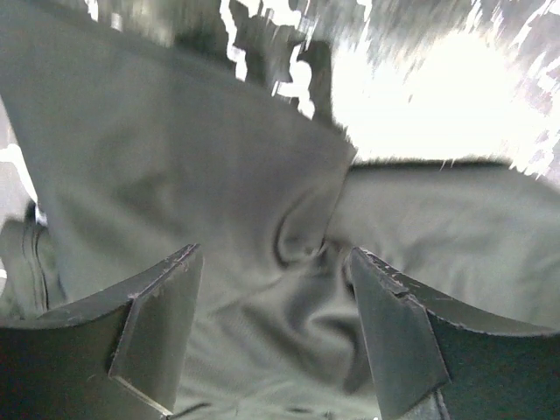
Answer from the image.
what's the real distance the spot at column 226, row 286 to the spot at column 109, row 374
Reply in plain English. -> I'd say 0.11 metres.
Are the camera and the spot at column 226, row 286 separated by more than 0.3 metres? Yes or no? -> No.
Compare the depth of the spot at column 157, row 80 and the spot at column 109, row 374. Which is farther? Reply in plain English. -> The spot at column 157, row 80, I'd say.
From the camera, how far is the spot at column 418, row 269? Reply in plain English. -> Depth: 0.19 metres.
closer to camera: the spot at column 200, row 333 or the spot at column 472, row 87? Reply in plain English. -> The spot at column 472, row 87 is nearer the lens.
